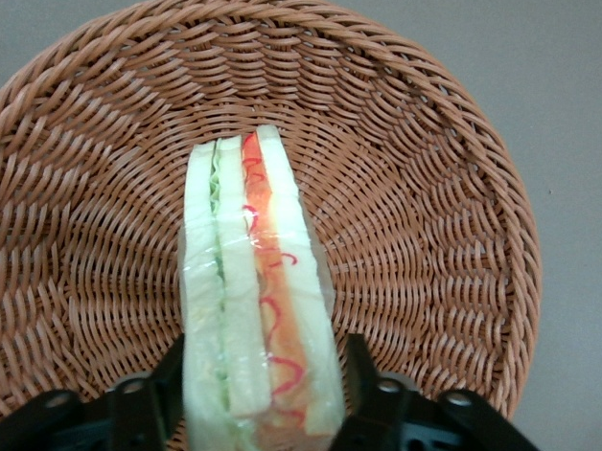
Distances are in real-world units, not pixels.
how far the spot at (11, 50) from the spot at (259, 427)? 243 millimeters.
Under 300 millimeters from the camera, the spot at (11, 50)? Yes.
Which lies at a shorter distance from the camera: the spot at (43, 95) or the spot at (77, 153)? The spot at (43, 95).
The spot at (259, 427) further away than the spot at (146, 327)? No.
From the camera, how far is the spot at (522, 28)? 241 millimeters.
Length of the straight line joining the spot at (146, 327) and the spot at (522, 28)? 301 millimeters.
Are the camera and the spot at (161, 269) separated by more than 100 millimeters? Yes.
